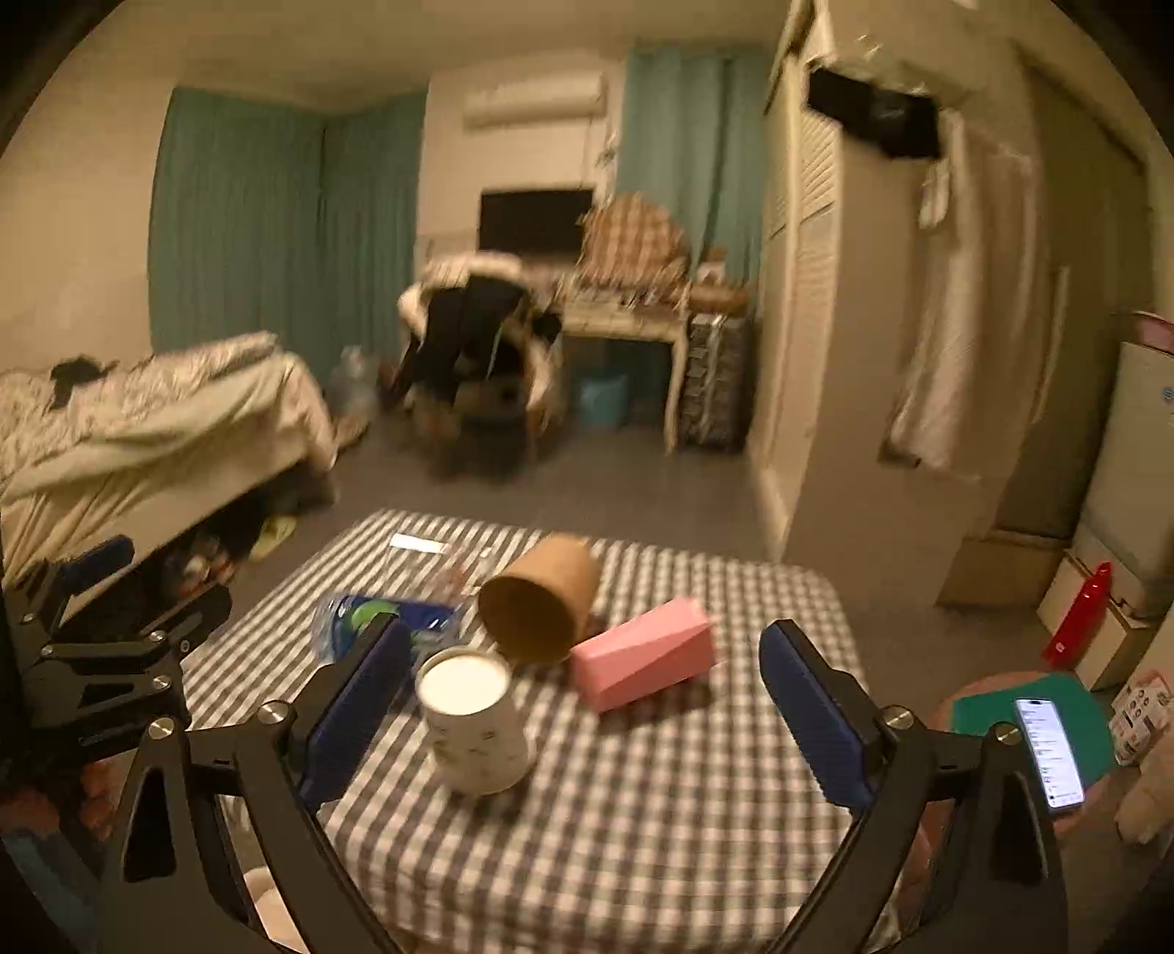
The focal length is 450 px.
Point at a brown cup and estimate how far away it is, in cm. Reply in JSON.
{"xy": [540, 610], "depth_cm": 38.3}
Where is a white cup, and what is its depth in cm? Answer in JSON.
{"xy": [474, 723], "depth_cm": 21.1}
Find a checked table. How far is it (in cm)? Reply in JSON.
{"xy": [661, 823], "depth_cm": 21.7}
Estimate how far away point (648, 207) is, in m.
2.133
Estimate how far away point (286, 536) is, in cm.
133.6
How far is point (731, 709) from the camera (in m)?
0.300
